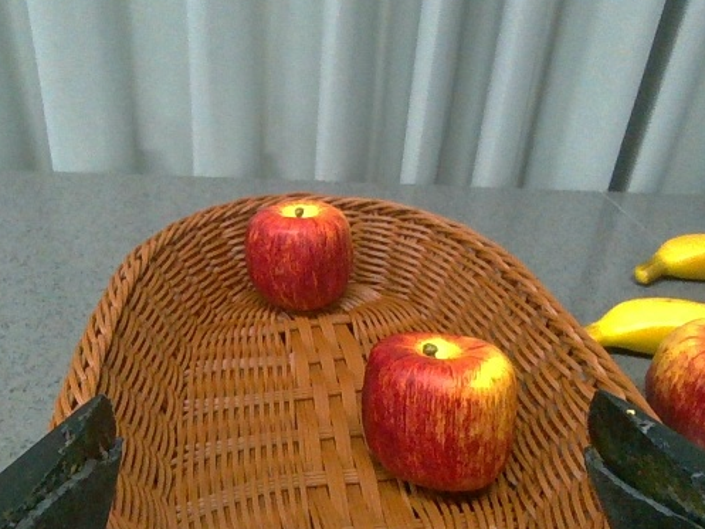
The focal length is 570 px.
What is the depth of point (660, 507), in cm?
8.2
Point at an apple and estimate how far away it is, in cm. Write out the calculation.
Pixel: (440, 393)
Edge pixels: (362, 403), (516, 420)
Size in the image = sqrt((516 - 362)**2 + (420 - 403)**2) = 155 px
Real size ~ 6.5 cm
Depth = focal length * real size / size in the image = 570 * 6.5 / 155 = 23.9 cm
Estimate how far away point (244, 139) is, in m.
0.652
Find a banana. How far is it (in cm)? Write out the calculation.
Pixel: (690, 255)
Edge pixels: (688, 235), (690, 279)
Size in the image = sqrt((690 - 688)**2 + (279 - 235)**2) = 44 px
Real size ~ 3.7 cm
Depth = focal length * real size / size in the image = 570 * 3.7 / 44 = 47.9 cm
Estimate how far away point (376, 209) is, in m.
0.408
